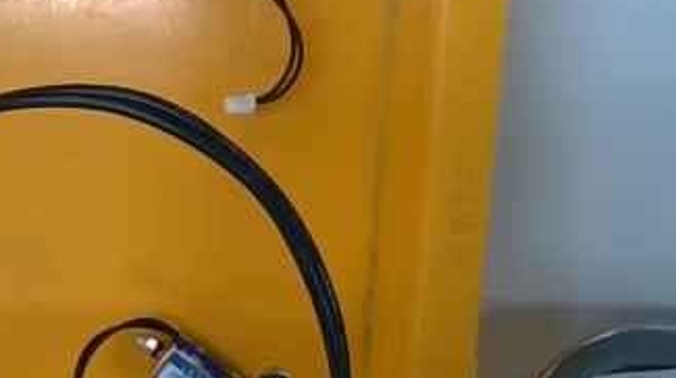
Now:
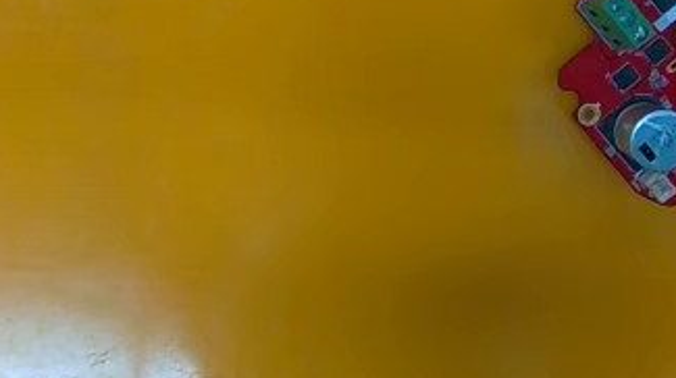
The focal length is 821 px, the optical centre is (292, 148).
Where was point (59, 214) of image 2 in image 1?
out of view
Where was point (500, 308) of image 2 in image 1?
out of view
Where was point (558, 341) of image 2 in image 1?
out of view
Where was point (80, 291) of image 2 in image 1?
out of view
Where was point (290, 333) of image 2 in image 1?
out of view
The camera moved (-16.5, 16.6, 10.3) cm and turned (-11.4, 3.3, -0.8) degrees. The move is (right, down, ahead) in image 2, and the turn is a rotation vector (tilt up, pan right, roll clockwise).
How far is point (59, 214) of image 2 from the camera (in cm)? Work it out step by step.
Same point in image 1: out of view, so can't triangulate
Estimated depth ≈ 23.8 cm
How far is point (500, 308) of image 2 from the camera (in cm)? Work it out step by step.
Same point in image 1: out of view, so can't triangulate
Estimated depth ≈ 25.3 cm
